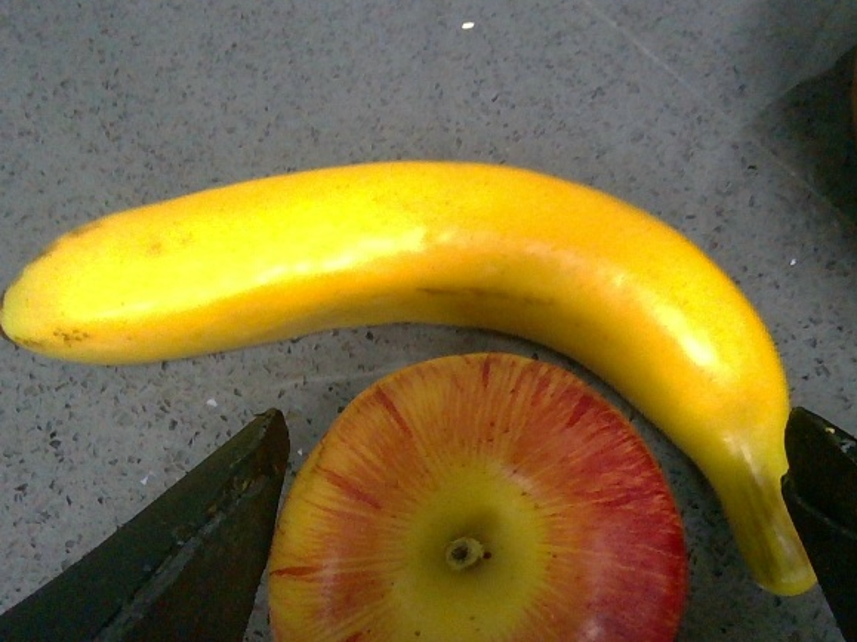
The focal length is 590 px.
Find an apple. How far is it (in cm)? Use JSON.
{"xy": [481, 500], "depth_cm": 8.4}
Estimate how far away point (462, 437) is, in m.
0.086
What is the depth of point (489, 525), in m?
0.083
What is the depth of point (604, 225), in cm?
13.3
